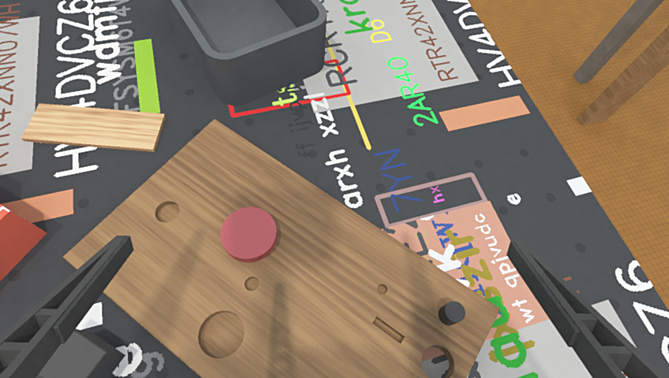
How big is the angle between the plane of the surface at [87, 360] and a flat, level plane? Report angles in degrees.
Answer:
0
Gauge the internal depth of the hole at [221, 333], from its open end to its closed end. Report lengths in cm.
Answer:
0.5
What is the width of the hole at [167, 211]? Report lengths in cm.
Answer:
1.4
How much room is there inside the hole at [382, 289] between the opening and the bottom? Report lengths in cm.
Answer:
0.3
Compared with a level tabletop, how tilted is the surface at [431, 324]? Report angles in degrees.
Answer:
0
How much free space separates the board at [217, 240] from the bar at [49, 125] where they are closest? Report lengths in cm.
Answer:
1.7
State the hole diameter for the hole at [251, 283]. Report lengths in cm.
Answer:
0.8
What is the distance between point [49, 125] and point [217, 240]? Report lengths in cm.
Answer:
14.3
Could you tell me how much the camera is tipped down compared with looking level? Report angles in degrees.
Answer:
63
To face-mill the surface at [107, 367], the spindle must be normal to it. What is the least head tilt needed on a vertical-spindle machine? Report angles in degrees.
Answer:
90
